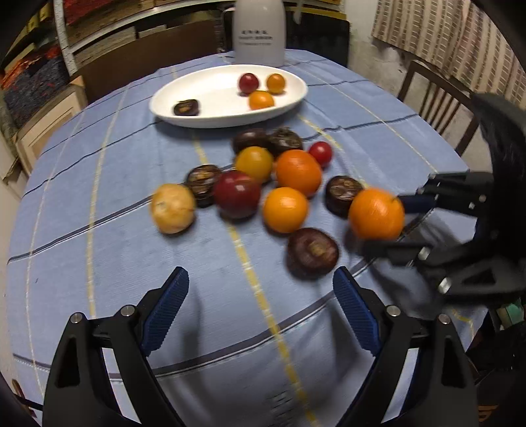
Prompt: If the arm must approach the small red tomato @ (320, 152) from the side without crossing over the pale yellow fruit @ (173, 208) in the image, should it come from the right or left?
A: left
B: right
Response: B: right

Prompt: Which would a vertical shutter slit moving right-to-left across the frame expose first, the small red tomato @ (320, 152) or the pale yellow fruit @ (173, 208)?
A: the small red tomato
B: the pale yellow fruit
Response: A: the small red tomato

